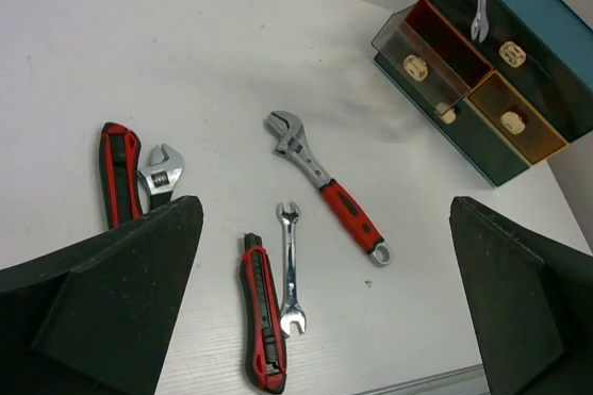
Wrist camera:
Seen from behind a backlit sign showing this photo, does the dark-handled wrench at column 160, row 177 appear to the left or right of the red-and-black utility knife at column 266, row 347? Right
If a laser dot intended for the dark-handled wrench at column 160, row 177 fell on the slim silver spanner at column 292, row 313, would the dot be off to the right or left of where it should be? Right
